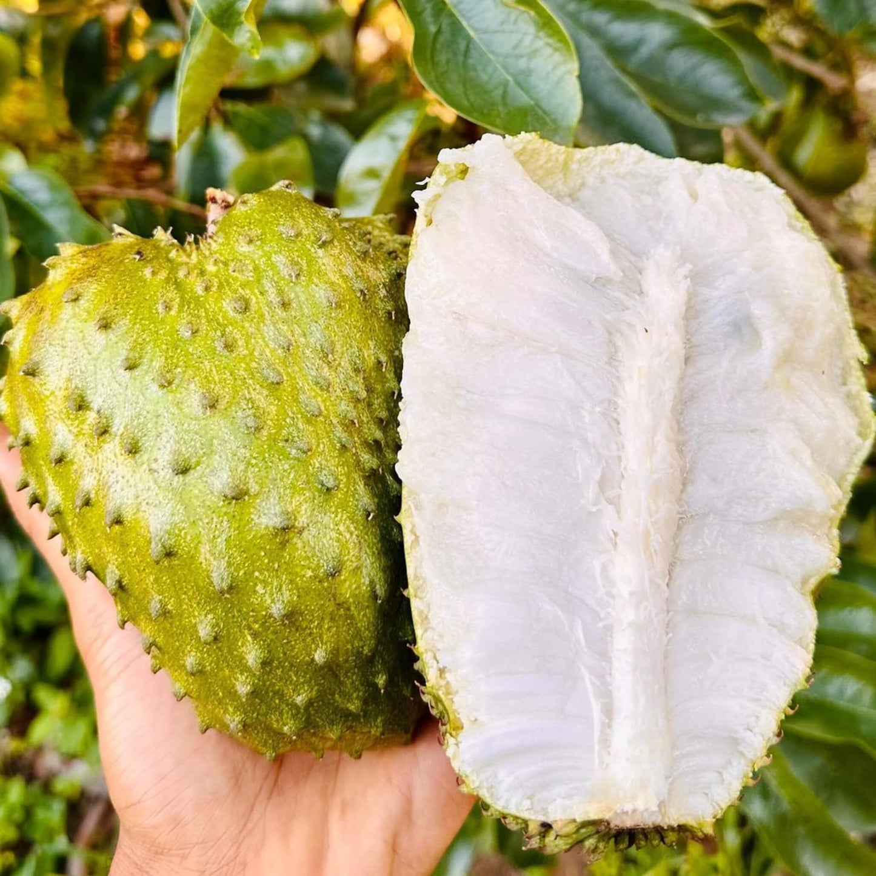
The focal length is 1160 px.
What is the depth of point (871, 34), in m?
0.469
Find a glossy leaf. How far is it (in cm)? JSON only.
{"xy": [200, 74], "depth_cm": 41.8}
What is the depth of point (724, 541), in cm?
39.0
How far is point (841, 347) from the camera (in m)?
0.408
